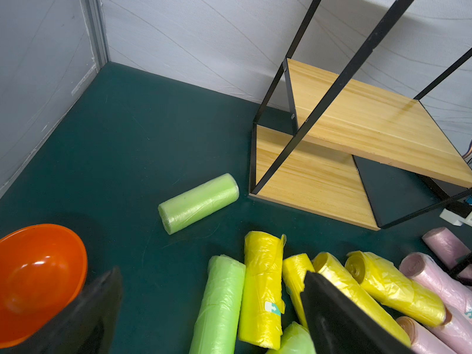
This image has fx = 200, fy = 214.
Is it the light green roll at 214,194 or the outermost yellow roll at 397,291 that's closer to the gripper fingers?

Should be the light green roll.

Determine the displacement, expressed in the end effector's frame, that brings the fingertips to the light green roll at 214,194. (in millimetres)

Go 3 millimeters right, 96 millimeters down and 220 millimeters forward.

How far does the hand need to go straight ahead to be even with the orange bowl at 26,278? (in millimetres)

97 millimeters forward.

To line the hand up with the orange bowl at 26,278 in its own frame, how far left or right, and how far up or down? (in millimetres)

In the gripper's own frame, pointing the fingers straight at the orange bowl at 26,278 calls for a shift of 226 millimeters left and 127 millimeters down.

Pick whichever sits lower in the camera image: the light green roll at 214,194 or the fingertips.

The fingertips are lower in the camera image.

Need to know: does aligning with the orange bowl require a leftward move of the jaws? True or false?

true

